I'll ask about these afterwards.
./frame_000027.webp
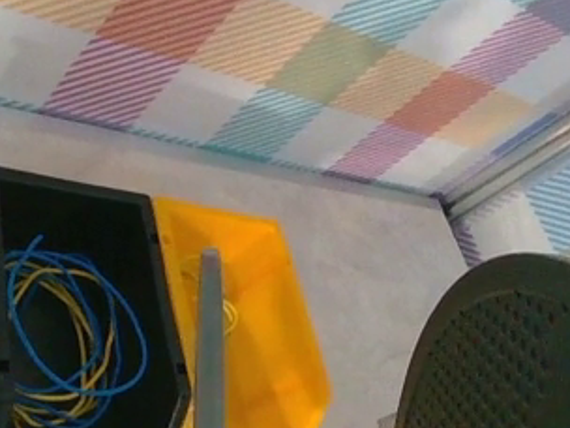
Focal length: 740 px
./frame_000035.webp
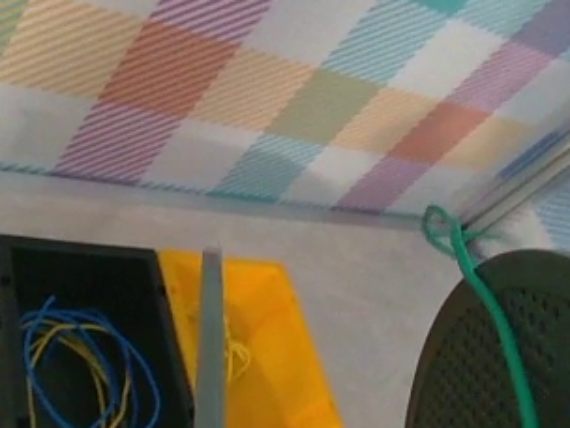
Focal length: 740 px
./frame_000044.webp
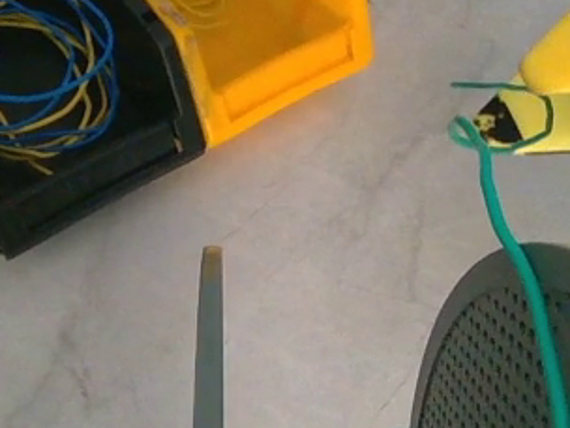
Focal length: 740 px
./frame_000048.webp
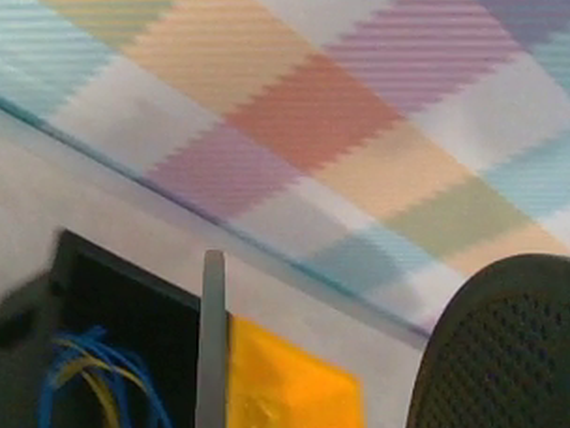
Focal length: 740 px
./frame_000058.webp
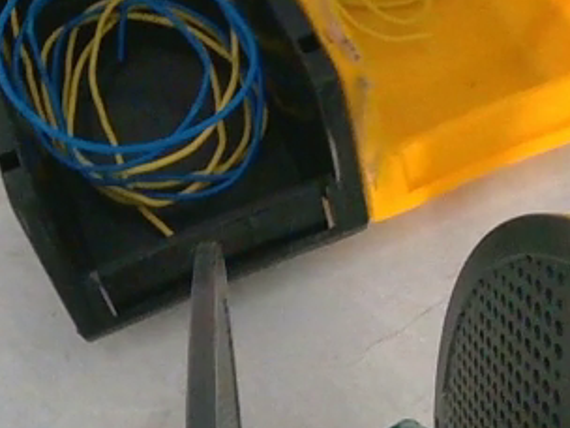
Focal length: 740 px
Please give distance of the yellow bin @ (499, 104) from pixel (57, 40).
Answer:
~19.5 centimetres
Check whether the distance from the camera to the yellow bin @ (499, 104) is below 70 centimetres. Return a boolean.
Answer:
True
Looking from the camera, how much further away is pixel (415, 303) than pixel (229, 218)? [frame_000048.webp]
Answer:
~12.8 centimetres
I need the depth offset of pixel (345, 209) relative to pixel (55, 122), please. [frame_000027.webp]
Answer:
~20.4 centimetres
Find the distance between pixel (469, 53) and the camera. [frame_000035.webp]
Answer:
~71.3 centimetres
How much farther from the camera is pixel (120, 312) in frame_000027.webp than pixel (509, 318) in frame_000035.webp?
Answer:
31.6 centimetres
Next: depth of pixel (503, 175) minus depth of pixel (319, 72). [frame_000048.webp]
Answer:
~9.4 centimetres
